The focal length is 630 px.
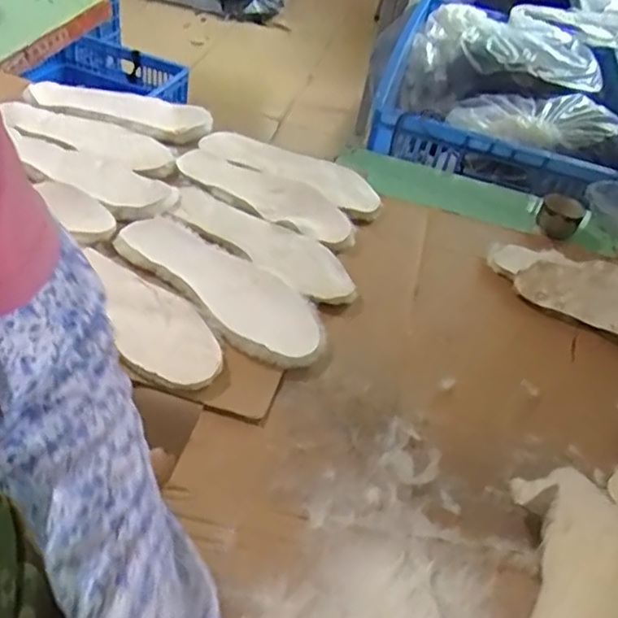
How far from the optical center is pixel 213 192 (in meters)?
0.86

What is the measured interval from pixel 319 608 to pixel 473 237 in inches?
23.30

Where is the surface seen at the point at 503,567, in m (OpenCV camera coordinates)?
(0.150, 0.199, 0.488)

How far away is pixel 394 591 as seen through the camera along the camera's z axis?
18.87 inches

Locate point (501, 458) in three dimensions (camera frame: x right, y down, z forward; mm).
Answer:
(192, 149, 633)

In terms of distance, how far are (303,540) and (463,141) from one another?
0.74 m

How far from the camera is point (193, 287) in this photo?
2.341ft

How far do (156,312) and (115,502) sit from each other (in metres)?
0.36

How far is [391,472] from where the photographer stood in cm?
58.9

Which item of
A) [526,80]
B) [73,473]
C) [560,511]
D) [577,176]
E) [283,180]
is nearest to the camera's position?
[73,473]

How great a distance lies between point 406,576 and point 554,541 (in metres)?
0.12

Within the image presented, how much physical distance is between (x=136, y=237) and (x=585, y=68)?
1017mm

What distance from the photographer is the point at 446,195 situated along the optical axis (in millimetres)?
1086

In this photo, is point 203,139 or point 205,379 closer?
point 205,379

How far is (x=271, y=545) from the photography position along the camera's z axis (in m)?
0.49

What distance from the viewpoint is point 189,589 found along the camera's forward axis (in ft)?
1.18

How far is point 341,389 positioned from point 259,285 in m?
0.16

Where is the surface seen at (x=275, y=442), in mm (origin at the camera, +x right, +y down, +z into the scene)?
(-32, 128, 608)

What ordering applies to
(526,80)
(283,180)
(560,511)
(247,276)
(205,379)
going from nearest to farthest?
1. (560,511)
2. (205,379)
3. (247,276)
4. (283,180)
5. (526,80)

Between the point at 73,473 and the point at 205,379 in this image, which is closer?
the point at 73,473

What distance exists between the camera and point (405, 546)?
509 mm

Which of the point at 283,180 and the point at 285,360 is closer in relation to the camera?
the point at 285,360

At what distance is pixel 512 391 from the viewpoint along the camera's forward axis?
2.260ft
